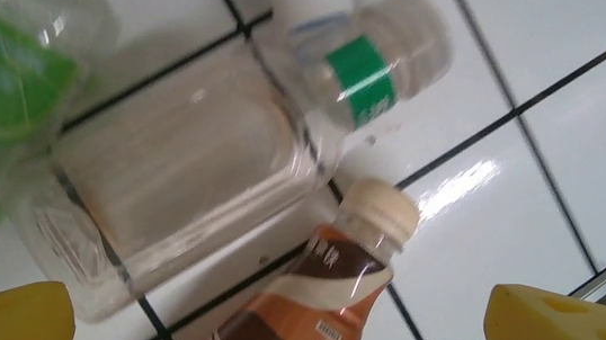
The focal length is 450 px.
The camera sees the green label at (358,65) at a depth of 0.157 meters.
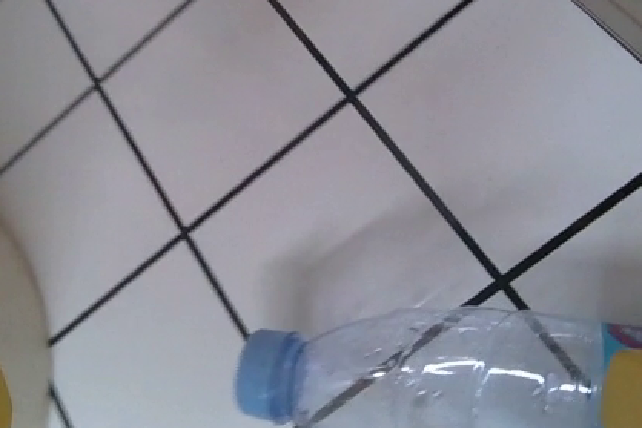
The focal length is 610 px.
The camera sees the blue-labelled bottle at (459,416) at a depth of 0.182 meters.
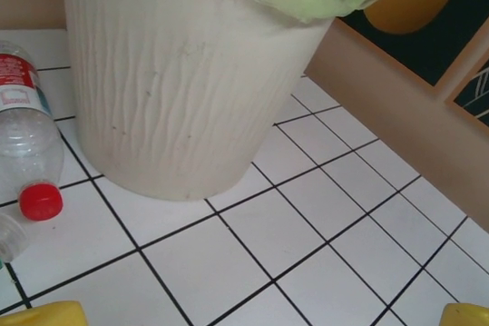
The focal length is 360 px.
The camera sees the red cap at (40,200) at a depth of 0.299 meters.
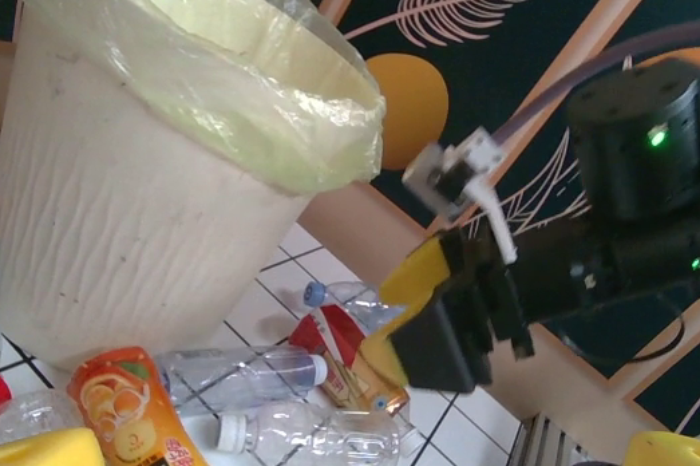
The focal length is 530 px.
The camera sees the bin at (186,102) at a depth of 0.300 meters.
